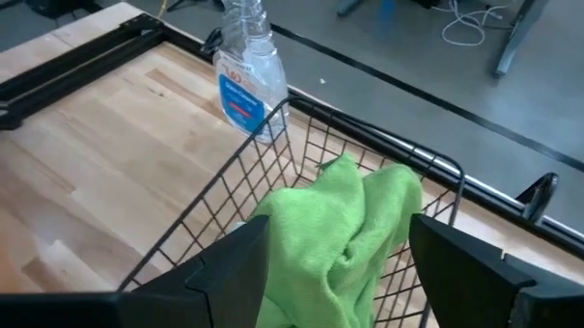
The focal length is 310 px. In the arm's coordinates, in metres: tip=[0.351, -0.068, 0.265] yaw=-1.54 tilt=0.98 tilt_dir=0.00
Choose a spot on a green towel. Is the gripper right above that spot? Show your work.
Green towel: pixel (337, 232)
Where the gripper would land: (318, 320)
Offset right in the image ≈ 0.017 m
Offset up in the image ≈ 0.071 m
Image right, in the arm's axes = (cos(yaw), sin(yaw)) = (cos(-1.54), sin(-1.54)) = (0.031, -1.000)
Image up, in the arm's axes = (-sin(yaw), cos(yaw)) = (1.000, 0.031)
Move = offset right × image right + offset up × image up = 0.017 × (0.031, -1.000) + 0.071 × (1.000, 0.031) = (0.072, -0.015) m
Target = tip + move = (0.351, -0.068) + (0.072, -0.015) = (0.423, -0.083) m
Length of the move = √(0.072² + (-0.015)²) = 0.074 m
Lined up (within 0.02 m)? 0.074 ≥ 0.02, so no
